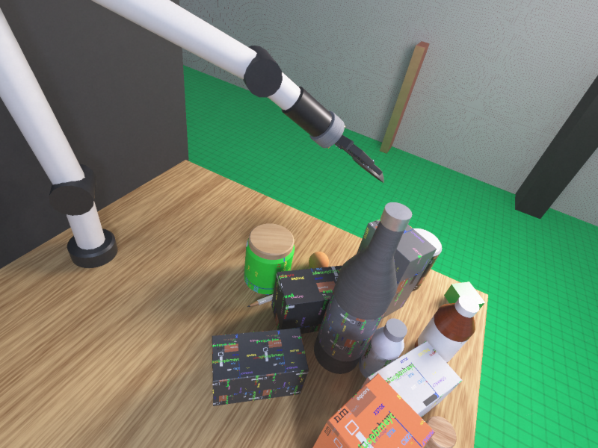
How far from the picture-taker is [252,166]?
2.641m

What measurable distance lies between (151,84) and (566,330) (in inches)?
90.38

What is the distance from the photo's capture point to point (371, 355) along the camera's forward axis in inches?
20.38

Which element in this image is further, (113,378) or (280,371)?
(113,378)

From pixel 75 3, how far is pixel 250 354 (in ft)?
1.902

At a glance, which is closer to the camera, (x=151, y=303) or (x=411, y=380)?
(x=411, y=380)

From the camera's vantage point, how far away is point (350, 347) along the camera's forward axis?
49.6cm

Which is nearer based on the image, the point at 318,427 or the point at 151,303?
the point at 318,427

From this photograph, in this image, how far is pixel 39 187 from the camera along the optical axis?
1.962 feet

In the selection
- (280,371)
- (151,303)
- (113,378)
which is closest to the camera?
(280,371)

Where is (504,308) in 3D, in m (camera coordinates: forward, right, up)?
(1.965, 1.154, -0.471)

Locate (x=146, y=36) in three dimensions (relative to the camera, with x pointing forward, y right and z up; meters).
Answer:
(0.663, -0.289, 0.355)

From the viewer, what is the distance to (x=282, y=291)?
540 millimetres

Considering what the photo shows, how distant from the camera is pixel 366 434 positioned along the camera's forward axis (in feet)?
1.013

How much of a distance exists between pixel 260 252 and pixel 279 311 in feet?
0.327

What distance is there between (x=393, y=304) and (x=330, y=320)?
180 mm

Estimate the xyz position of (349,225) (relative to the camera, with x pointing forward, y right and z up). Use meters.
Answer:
(2.301, 0.331, -0.007)

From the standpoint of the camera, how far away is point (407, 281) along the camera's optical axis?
58.6 cm

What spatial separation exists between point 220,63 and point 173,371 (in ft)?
1.482

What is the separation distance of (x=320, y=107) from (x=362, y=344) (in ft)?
1.272

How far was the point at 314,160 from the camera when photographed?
2847 mm

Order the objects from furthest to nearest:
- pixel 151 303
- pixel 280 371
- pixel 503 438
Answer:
1. pixel 503 438
2. pixel 151 303
3. pixel 280 371

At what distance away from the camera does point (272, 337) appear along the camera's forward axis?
0.493 m
